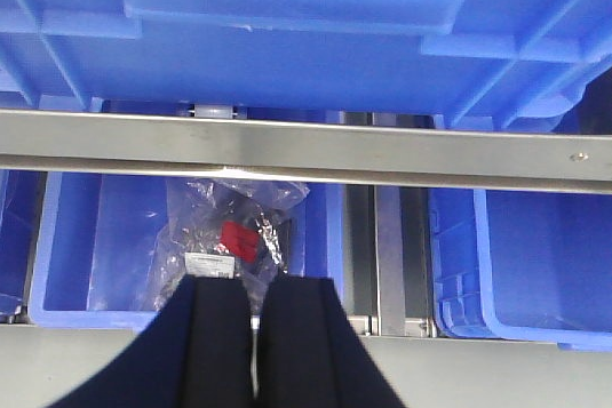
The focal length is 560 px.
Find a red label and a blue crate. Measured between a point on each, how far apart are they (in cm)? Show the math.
Red label: at (239, 239), depth ≈ 78.4 cm
Blue crate: at (370, 54), depth ≈ 24.3 cm
Offset in the image plane ≈ 13.9 cm
Depth offset = 78.4 − 24.3 = 54.1 cm
Straight-line distance = √(offset in the image plane² + depth offset²) = √(13.9² + 54.1²) = 55.9 cm
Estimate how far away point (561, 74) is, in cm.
24.6
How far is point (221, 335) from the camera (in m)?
0.096
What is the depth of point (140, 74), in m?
0.277
